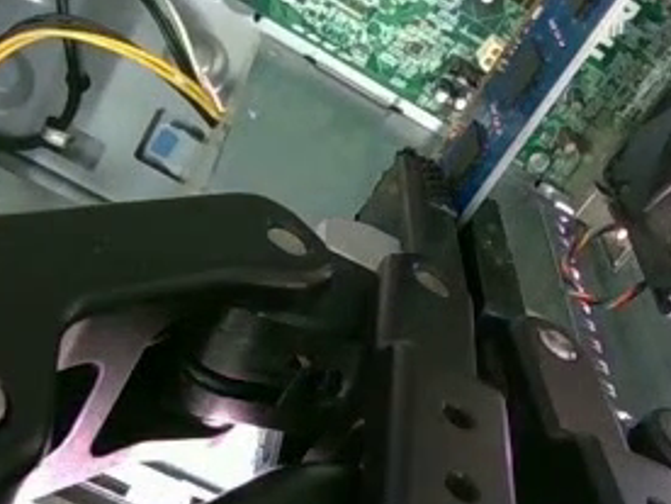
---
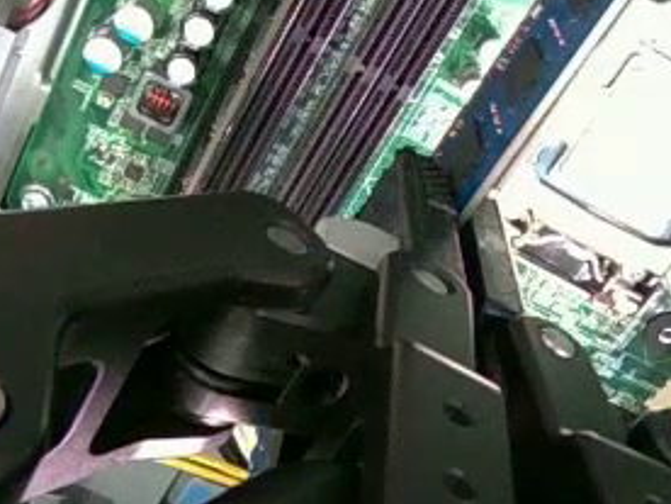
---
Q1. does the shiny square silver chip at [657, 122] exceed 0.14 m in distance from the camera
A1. Yes

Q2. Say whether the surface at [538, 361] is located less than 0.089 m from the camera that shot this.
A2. No

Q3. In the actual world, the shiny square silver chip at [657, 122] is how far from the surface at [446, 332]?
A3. The vector from the shiny square silver chip at [657, 122] to the surface at [446, 332] has a length of 0.11 m.

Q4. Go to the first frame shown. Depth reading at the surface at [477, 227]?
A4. Measured from the camera, the surface at [477, 227] is 0.14 m away.

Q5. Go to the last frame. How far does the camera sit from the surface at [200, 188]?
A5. The depth of the surface at [200, 188] is 0.21 m.

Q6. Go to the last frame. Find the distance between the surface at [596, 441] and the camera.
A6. The range from the camera to the surface at [596, 441] is 0.10 m.

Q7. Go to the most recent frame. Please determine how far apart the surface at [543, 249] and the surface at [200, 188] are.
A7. distance from the surface at [543, 249] to the surface at [200, 188] is roughly 0.08 m

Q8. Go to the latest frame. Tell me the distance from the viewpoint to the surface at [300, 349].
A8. From where the picture was taken, the surface at [300, 349] is about 0.11 m away.

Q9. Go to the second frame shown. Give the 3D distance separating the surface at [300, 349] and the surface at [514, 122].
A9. Taking depth into account, the surface at [300, 349] and the surface at [514, 122] are 0.07 m apart.

